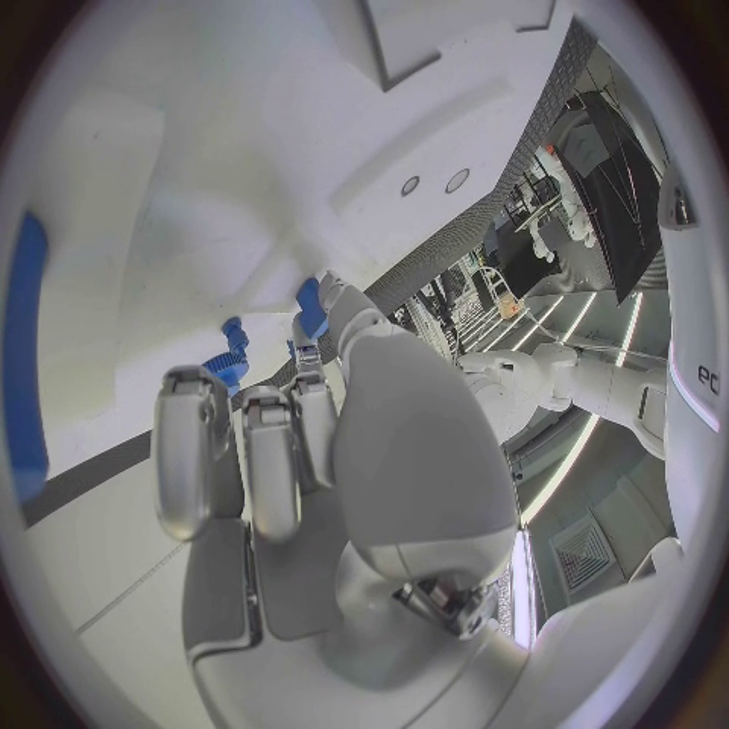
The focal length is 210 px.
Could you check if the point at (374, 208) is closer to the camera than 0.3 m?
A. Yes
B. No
A
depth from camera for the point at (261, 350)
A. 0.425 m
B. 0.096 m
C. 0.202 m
C
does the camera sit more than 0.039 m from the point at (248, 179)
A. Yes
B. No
A
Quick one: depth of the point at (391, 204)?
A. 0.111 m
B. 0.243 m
A
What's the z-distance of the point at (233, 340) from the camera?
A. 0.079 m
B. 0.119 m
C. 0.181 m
B
